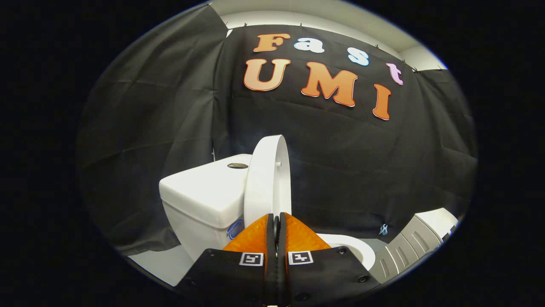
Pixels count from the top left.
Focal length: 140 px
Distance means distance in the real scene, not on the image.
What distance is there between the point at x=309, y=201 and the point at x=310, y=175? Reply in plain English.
Measured in 3D, the distance from the point at x=309, y=201 to the point at x=310, y=175 is 25.8 centimetres.

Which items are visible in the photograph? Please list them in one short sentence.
The view contains a white toilet, a gripper with orange fingers and square markers, dark curtains, colourful letters, and a pale slatted object at the right.

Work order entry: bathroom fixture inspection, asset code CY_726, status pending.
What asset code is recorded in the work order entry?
CY_726

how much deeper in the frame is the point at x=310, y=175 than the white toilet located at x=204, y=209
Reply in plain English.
Seen from the camera, the point at x=310, y=175 lies further off than the white toilet located at x=204, y=209 by about 87.5 centimetres.

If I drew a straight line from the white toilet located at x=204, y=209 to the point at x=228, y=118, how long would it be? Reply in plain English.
In the real scene, the white toilet located at x=204, y=209 and the point at x=228, y=118 are separated by 111.6 centimetres, point to point.

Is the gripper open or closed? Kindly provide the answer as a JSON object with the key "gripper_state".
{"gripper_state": "closed"}

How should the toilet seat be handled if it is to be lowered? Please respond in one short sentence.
Grip it by its rim and lower it slowly so that it does not slam against the bowl.

